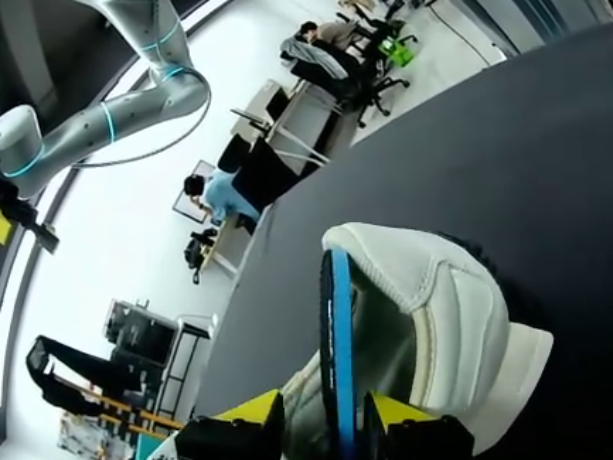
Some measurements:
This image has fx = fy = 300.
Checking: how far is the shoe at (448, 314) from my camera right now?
Maybe 9.1 centimeters.
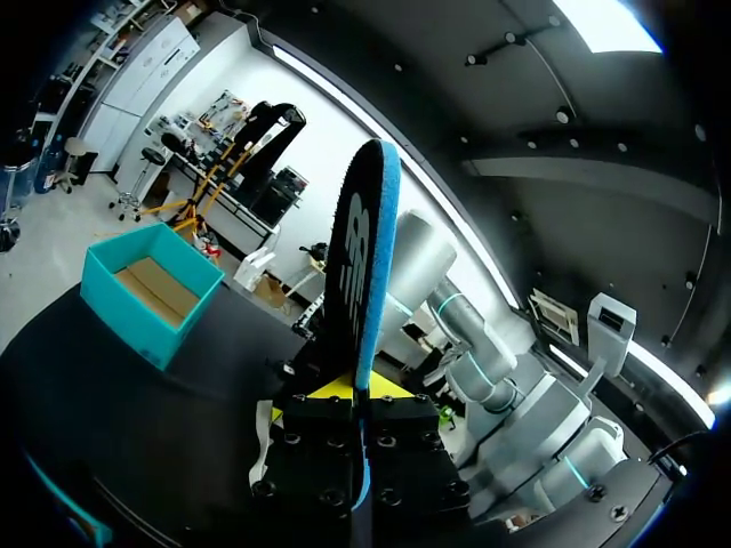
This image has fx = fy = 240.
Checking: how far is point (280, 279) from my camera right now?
Maybe 321.0 centimeters.
